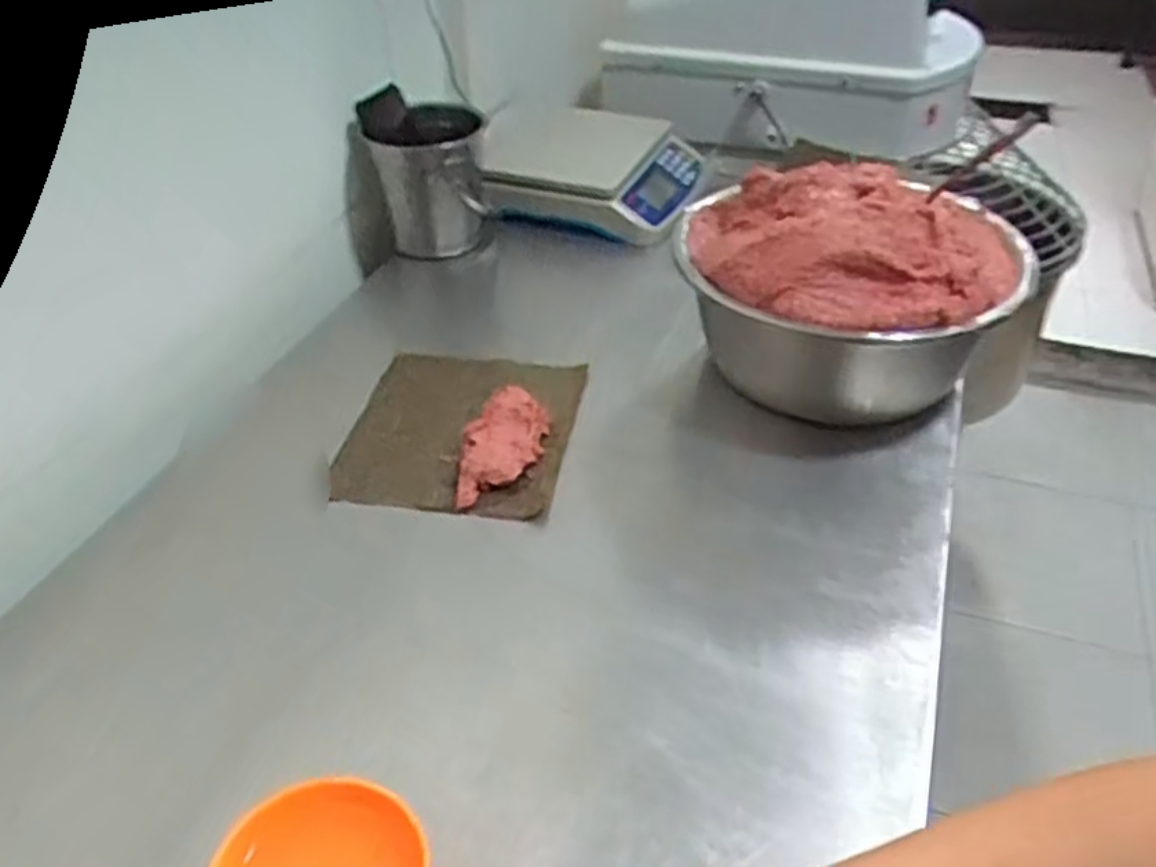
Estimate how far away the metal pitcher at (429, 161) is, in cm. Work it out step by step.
Opposite edges: (390, 83), (444, 259)
Physical size: about 20.3 cm
Size in the image = sqrt((444 - 390)^2 + (259 - 83)^2) = 184 px
Focal length: about 930 px
Depth = focal length * physical size / size in the image = 930 * 20.3 / 184 = 102.6 cm
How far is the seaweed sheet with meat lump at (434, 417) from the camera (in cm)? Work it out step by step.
Opposite edges: (351, 427), (567, 448)
Physical size: about 18.1 cm
Size in the image = sqrt((567 - 351)^2 + (448 - 427)^2) = 217 px
Depth = focal length * physical size / size in the image = 930 * 18.1 / 217 = 77.6 cm
